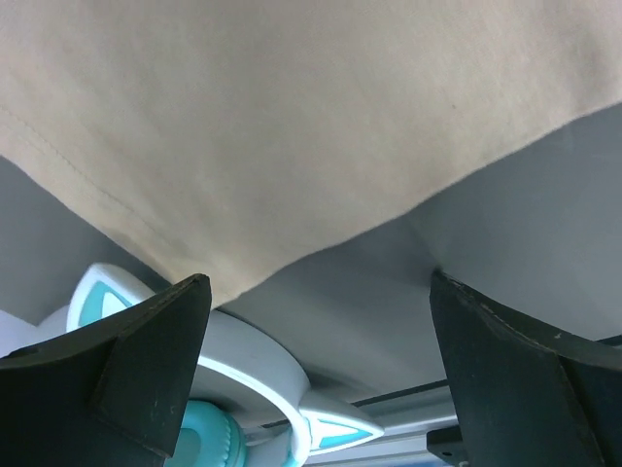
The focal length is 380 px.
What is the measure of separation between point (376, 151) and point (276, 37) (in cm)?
4.2

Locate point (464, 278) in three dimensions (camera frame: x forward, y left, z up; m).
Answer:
(0.146, -0.057, -0.017)

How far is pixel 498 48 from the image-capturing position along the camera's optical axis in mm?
90

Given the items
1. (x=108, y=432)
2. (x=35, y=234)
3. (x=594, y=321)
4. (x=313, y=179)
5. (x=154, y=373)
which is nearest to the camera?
(x=108, y=432)

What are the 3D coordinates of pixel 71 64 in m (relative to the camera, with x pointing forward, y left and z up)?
(0.112, 0.073, 0.051)

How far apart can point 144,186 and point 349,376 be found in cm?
15.1

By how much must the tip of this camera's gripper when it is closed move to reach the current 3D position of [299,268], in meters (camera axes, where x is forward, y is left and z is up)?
(0.010, 0.008, 0.005)

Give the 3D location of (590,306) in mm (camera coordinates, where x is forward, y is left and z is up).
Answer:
(145, -106, -28)

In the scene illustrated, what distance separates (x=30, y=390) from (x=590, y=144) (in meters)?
0.135

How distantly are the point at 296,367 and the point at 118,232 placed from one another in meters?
0.117

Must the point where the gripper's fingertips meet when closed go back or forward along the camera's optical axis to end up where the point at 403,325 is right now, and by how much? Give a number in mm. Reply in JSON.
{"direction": "forward", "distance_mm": 25}

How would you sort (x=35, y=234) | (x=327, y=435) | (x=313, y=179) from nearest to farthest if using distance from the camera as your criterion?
(x=313, y=179)
(x=35, y=234)
(x=327, y=435)

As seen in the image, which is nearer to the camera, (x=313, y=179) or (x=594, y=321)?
(x=313, y=179)

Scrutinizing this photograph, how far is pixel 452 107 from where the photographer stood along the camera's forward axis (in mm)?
101

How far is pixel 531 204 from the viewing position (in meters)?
0.118

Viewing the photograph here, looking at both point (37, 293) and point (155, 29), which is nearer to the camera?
point (155, 29)

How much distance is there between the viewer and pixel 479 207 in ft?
0.401

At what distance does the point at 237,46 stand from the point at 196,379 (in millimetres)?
227

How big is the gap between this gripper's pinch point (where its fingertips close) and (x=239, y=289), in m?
0.044

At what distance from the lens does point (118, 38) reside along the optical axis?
104mm

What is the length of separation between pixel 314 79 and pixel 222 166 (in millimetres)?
45

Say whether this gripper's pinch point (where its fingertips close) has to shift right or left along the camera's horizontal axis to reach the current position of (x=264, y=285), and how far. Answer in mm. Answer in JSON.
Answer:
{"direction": "left", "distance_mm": 24}

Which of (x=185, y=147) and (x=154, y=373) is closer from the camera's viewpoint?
(x=154, y=373)

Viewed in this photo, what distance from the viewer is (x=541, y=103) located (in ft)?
0.317

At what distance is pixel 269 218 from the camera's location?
142 millimetres

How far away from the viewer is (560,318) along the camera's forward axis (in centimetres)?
15.2

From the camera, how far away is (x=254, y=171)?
0.420 ft
